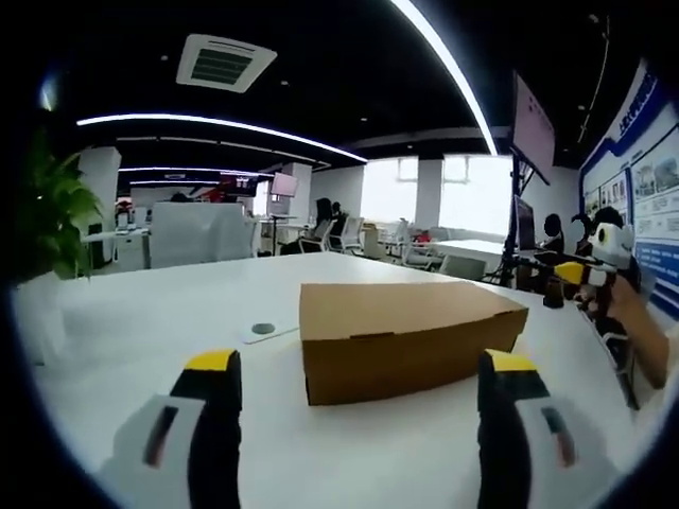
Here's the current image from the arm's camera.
measured depth of the brown cardboard shoe box near (x=398, y=339) (centimeters) = 19.2
front-most of the white card near (x=263, y=330), the point at (x=281, y=429) = point at (x=281, y=429)
camera depth of the point at (x=292, y=440) (centimeters) = 14.5
shallower of the point at (x=476, y=346) and the point at (x=342, y=230) = point at (x=476, y=346)
the point at (x=473, y=104) distance from viewpoint (centimeters) = 206.0
